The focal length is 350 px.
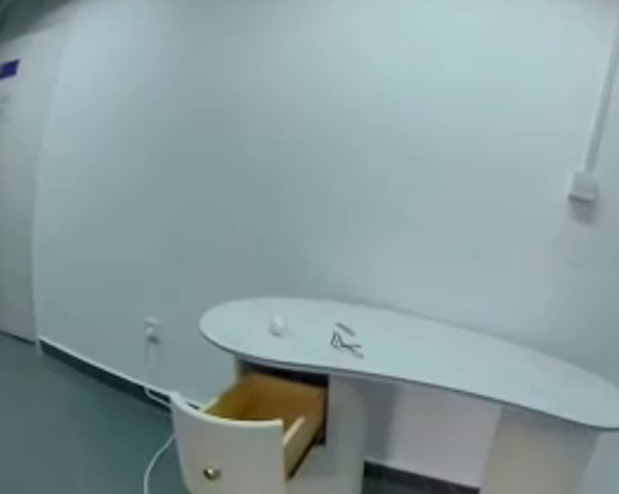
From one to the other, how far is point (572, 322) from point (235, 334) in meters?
0.982

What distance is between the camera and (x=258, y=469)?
65.1cm

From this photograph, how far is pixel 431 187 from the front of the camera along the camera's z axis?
113.3 centimetres

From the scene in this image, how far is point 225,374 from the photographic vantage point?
1579mm

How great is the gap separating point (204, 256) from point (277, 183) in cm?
43.7

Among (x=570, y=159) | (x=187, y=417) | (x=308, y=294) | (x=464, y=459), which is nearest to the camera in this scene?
(x=187, y=417)

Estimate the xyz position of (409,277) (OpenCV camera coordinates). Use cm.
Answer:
(32.1, 9.5, 117.2)

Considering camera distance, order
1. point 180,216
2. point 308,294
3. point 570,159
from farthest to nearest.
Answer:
point 180,216
point 308,294
point 570,159

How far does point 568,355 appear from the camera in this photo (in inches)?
35.38

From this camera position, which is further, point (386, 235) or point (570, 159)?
point (386, 235)

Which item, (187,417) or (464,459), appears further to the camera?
(464,459)

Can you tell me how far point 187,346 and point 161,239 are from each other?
461mm

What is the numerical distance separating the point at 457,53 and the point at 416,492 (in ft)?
5.131

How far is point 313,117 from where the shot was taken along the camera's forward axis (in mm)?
1330

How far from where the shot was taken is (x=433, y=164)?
3.702 ft

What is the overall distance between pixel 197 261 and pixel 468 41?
127.9cm

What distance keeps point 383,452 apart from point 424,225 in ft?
2.731

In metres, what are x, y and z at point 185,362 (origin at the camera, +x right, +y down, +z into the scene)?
(-0.581, 0.485, 1.689)

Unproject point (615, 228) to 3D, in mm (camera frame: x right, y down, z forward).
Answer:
(894, -115, 835)

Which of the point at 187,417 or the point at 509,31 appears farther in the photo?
the point at 509,31

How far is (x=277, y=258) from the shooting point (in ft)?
4.627

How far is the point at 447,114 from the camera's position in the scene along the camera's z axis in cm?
110.3

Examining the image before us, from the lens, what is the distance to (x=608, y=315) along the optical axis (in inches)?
32.94
